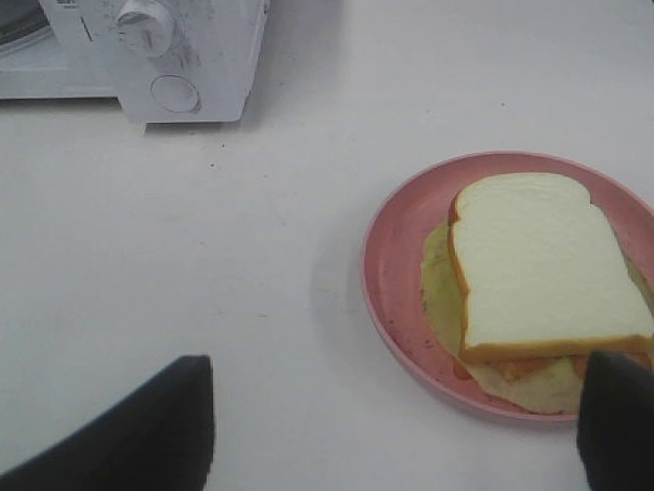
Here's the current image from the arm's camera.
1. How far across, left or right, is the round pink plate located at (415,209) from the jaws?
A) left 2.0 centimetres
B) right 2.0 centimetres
B
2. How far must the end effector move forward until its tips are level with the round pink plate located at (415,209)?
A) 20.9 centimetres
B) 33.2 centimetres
B
